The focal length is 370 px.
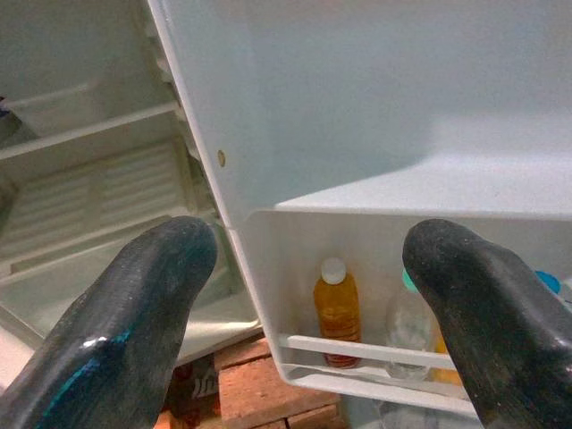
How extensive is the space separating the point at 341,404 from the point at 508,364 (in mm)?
790

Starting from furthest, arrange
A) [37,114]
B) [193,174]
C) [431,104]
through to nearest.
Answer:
[193,174]
[37,114]
[431,104]

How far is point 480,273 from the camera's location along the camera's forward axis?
2.84 inches

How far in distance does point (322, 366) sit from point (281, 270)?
0.167 m

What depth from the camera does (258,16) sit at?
0.292 metres

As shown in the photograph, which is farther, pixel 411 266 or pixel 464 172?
pixel 464 172

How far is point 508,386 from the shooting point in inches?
2.53

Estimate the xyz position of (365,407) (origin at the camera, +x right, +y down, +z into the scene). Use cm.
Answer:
(16.1, 39.7, 74.7)

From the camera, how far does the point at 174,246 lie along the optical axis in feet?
0.264

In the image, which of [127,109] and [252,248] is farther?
[127,109]

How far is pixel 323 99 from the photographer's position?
32.9 cm

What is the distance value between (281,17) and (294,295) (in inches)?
12.97

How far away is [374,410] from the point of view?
29.06 inches

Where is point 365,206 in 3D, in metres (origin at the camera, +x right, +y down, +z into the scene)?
(0.066, -0.008, 0.307)

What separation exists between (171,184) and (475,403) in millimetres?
564

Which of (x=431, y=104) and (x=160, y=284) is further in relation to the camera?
(x=431, y=104)

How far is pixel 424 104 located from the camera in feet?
1.032

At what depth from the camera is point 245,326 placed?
2.183 ft

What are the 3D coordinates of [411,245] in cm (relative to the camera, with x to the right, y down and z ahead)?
(3.4, 0.8, 10.0)

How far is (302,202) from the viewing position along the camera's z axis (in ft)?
1.053

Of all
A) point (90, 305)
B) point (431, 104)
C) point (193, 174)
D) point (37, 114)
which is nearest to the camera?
point (90, 305)

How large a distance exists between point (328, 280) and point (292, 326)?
0.320 feet

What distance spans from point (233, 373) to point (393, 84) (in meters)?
0.553
